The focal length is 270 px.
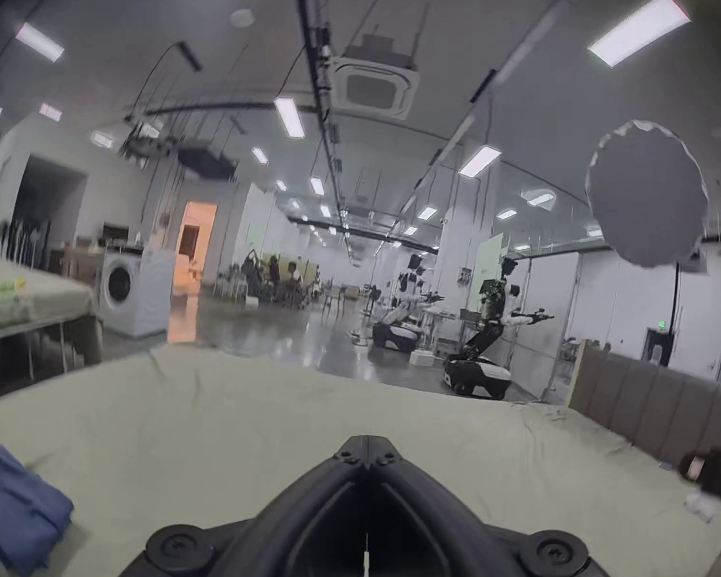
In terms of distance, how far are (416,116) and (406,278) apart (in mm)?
4365

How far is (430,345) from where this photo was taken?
4.228 meters

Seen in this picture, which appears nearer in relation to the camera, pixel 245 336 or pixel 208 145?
pixel 245 336

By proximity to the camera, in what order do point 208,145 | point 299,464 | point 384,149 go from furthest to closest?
point 384,149, point 208,145, point 299,464

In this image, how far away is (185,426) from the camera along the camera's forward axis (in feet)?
1.512

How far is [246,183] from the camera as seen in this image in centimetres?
678.9

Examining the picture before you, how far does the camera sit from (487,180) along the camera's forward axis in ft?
20.574

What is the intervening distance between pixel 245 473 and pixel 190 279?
7813 mm

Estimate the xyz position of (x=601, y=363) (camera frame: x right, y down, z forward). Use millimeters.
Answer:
(1187, 330, 958)

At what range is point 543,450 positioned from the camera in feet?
2.018

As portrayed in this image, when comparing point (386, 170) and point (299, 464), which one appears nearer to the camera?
point (299, 464)

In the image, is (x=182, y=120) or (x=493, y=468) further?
(x=182, y=120)

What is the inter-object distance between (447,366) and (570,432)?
6.692 ft

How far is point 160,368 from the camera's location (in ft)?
2.305

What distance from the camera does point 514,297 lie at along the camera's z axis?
2.486 metres

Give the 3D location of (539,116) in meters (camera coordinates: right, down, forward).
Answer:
(3.556, -3.686, 4.130)

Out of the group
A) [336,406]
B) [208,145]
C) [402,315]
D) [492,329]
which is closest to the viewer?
[336,406]

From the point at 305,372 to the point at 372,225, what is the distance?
7.615 m

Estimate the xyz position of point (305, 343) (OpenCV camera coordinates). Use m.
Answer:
(-0.781, 0.759, 3.727)

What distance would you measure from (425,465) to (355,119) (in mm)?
7592

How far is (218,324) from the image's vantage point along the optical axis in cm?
364.0

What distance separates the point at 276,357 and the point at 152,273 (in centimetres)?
156.6

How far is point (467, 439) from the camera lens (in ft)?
2.210
